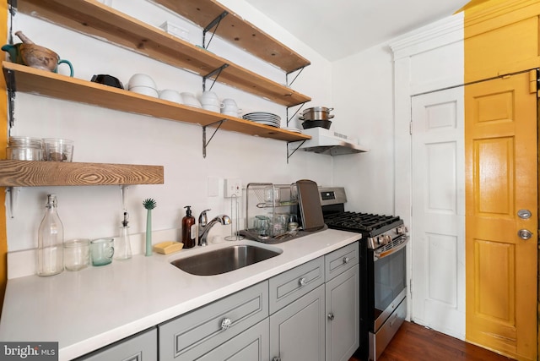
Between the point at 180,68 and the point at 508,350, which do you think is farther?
the point at 508,350

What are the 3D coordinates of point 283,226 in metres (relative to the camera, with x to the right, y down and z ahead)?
(0.10, 0.35, 1.82)

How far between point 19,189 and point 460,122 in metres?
2.86

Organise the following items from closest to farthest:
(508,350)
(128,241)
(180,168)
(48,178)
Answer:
1. (48,178)
2. (128,241)
3. (180,168)
4. (508,350)

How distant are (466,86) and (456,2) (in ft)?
2.12

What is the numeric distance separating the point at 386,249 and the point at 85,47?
2.24 meters

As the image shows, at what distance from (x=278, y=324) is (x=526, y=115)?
2.23 meters

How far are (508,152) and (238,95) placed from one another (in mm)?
2091

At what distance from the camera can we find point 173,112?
129cm

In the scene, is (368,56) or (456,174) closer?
(456,174)

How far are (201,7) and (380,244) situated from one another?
76.8 inches

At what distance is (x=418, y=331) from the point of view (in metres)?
2.07

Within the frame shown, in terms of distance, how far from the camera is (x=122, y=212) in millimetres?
1250

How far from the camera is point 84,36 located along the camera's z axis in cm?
114

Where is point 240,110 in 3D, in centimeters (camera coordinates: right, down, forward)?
(-22, -52, 179)

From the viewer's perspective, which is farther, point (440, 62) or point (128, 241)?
point (440, 62)

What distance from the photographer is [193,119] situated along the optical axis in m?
1.43

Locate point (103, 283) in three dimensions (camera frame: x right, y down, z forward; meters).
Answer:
(-0.63, 0.39, 0.90)

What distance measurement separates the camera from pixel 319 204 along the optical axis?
2.01 m

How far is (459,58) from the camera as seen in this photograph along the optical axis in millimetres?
2016

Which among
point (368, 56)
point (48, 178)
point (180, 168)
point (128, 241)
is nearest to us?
point (48, 178)

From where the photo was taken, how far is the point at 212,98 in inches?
55.4

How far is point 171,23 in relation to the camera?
4.12ft
